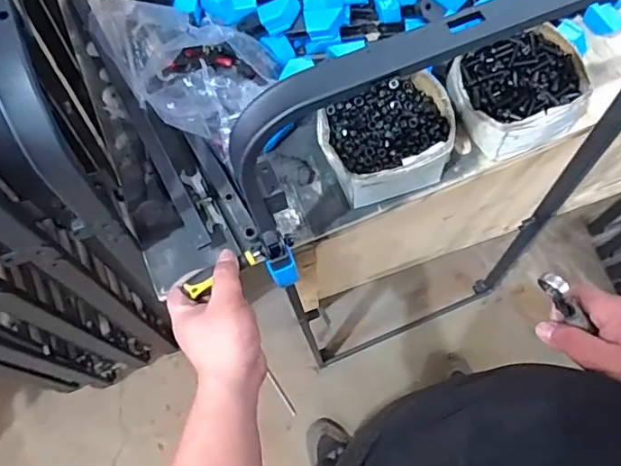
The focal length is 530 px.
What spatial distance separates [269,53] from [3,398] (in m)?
1.189

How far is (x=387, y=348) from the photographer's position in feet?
4.460

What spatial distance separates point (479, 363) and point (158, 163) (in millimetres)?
963

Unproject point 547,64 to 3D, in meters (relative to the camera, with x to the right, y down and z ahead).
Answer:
(0.302, -0.215, 0.664)

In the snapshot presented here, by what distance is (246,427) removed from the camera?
0.453 meters

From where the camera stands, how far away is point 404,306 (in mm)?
1431

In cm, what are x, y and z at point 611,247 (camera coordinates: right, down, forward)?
(79.8, 3.7, 138.2)

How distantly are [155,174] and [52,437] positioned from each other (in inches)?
39.35

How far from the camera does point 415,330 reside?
1.348 meters

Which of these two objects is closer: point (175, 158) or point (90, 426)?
point (175, 158)

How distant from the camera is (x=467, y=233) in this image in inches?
50.06

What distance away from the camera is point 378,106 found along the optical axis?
2.206 feet

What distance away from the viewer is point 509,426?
328 millimetres

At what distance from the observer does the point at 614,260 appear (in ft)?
4.519

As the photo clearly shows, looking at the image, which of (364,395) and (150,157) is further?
(364,395)

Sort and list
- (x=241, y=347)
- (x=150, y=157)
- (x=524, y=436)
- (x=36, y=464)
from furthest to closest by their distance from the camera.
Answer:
(x=36, y=464) > (x=150, y=157) > (x=241, y=347) > (x=524, y=436)

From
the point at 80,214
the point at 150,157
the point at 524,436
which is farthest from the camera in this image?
the point at 150,157

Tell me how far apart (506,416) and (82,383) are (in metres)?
1.237

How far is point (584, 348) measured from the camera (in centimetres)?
42.8

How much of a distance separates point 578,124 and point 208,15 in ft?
1.795

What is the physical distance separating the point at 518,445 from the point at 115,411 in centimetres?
126.2

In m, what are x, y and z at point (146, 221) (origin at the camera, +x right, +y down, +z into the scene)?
(-0.208, -0.015, 0.683)

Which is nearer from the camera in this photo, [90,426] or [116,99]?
[116,99]
